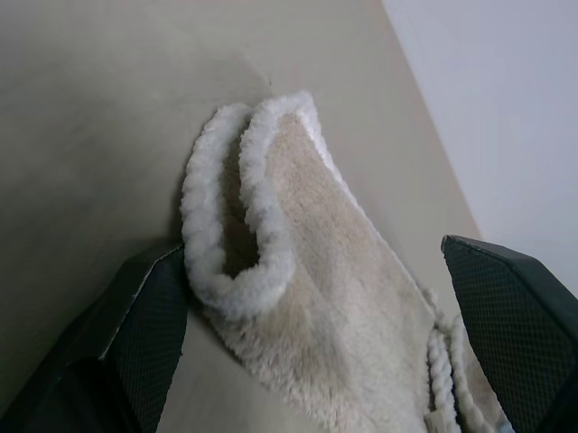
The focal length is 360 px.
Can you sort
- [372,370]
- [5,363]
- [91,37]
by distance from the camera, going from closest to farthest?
[5,363], [91,37], [372,370]

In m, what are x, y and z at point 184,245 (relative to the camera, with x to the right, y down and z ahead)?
(-0.025, 0.007, 0.087)

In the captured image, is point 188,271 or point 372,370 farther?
point 372,370

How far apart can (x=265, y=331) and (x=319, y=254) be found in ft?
0.165

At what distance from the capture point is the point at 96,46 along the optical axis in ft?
0.317

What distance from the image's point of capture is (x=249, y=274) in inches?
3.17

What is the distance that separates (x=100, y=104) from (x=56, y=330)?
0.056 metres

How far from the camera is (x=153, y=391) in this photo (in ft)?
0.229

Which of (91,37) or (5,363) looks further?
(91,37)

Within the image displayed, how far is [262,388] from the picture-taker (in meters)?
0.103

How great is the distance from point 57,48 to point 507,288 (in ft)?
0.388

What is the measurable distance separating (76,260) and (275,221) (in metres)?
0.046

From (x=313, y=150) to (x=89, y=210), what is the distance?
8.9 centimetres

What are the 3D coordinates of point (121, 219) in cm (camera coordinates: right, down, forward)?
(-4.1, 0.0, 8.8)

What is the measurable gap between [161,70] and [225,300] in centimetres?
7.8

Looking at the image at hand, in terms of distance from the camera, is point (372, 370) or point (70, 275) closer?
point (70, 275)

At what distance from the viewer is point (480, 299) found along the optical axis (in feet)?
0.272

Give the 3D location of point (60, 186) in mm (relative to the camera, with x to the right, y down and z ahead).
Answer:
(-52, -7, 80)

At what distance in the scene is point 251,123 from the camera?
0.113 metres

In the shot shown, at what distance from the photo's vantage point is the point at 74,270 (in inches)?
3.02

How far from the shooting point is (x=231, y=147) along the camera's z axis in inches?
4.45

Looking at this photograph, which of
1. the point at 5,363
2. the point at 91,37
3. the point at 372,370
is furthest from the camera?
the point at 372,370

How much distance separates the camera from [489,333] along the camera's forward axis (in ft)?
0.260
